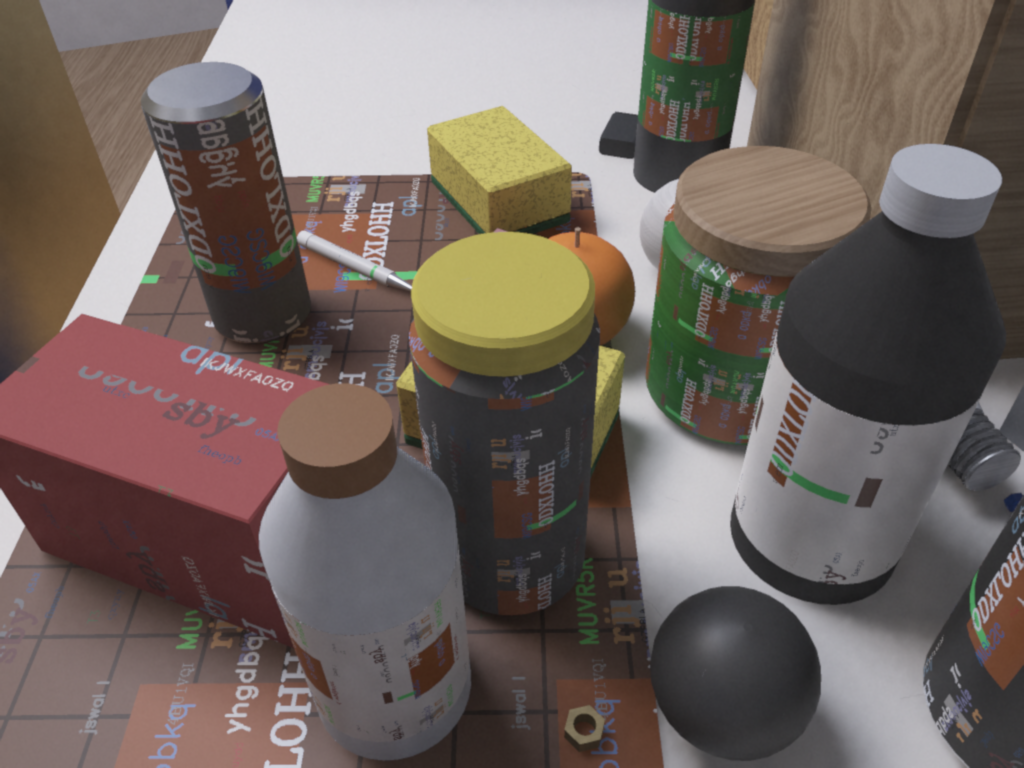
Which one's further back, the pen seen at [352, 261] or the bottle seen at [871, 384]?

The pen.

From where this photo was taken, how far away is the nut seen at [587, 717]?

32.0 cm.

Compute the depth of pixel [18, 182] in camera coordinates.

79.8 cm.

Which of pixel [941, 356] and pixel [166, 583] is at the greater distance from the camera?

Pixel [166, 583].

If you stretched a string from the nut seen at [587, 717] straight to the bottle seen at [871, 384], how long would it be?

15.2 cm.

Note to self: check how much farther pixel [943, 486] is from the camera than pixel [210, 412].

7.5 cm.

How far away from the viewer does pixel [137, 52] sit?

278.6 cm.

